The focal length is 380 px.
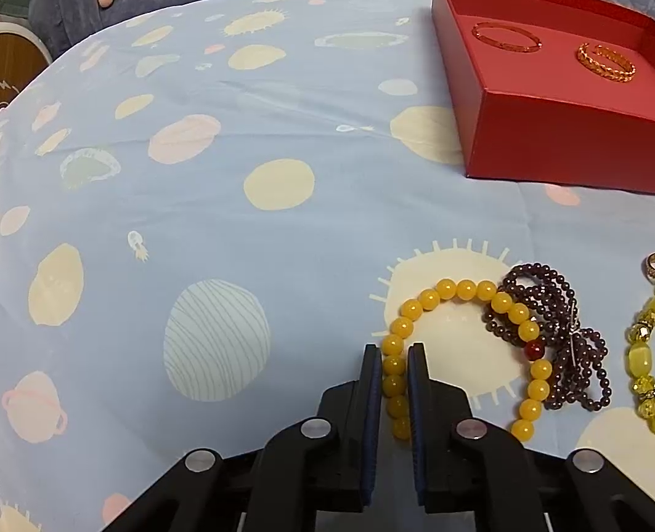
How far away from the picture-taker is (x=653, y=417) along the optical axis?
0.094m

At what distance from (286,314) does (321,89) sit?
0.504 feet

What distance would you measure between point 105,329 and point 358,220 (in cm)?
12.4

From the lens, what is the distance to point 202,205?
178 millimetres

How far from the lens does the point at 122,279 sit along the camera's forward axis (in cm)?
15.9

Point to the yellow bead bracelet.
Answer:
(458, 345)

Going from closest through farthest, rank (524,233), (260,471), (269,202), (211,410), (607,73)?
(260,471), (211,410), (524,233), (269,202), (607,73)

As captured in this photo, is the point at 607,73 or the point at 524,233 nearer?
the point at 524,233

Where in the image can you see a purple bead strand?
(563, 345)

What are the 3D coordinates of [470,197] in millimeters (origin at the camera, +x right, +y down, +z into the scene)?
(64, -31, 162)

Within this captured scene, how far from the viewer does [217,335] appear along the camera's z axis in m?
0.139

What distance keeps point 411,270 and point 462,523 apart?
0.095 metres

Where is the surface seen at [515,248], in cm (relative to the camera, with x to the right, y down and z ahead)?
(7.8, -0.7, 14.5)

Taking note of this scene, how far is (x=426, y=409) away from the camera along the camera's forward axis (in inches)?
3.28

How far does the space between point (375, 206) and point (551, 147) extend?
8.5 centimetres

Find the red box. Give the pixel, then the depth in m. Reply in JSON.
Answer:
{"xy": [609, 148], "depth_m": 0.132}

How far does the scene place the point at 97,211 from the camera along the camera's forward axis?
0.187 metres

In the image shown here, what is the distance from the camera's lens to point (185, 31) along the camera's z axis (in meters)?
0.332

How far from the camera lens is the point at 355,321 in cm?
13.7

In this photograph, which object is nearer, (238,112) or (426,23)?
(238,112)
